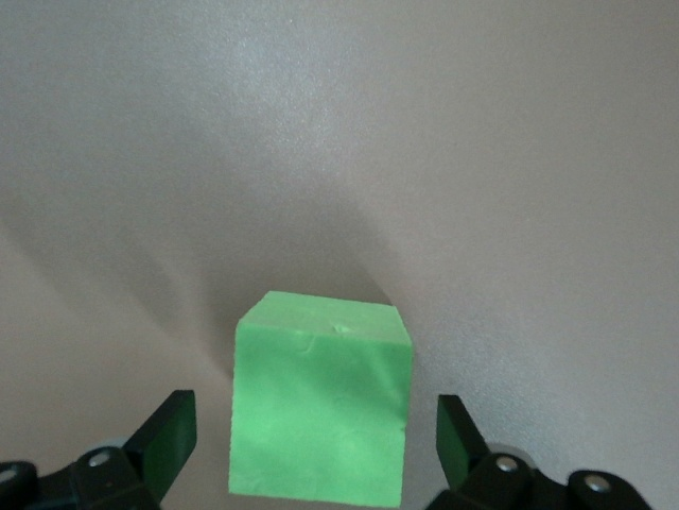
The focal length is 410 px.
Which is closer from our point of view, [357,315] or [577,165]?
[357,315]

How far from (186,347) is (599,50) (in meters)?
0.235

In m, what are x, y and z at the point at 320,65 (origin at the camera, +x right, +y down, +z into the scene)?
(-0.010, -0.087, 0.183)

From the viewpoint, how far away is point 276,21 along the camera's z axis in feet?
0.594

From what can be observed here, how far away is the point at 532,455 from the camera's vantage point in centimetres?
20.5

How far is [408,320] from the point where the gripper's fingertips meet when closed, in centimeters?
6.2

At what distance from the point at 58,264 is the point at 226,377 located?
0.095 meters

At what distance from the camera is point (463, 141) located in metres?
0.187

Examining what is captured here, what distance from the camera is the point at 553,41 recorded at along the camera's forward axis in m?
0.183

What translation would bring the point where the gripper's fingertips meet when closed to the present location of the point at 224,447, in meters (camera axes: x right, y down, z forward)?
(-0.049, 0.031, 0.039)

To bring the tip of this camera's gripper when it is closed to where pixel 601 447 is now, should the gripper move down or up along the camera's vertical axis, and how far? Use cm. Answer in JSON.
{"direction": "down", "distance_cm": 3.2}

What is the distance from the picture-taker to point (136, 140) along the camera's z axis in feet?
0.612

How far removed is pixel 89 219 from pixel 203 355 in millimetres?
83

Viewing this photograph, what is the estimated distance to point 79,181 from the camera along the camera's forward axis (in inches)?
7.41

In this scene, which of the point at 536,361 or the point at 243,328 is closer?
the point at 243,328

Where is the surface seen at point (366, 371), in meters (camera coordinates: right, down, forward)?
(0.008, 0.037, 0.137)

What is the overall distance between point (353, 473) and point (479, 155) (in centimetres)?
14.3

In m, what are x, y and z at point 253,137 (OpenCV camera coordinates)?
(-0.041, -0.055, 0.187)

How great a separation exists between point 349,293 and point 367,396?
0.213ft

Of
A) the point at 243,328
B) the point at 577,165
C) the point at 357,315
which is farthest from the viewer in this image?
the point at 577,165

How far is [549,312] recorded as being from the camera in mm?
196

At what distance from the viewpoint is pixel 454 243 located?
19.3cm

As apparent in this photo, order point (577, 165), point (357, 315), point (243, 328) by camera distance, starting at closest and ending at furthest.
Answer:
1. point (243, 328)
2. point (357, 315)
3. point (577, 165)

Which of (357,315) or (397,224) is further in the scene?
(397,224)

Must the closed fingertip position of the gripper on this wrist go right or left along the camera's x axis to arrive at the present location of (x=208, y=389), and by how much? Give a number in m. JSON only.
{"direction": "left", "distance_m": 0.055}

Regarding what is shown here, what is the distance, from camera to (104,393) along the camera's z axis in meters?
0.199

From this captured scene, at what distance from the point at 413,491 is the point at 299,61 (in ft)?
0.703
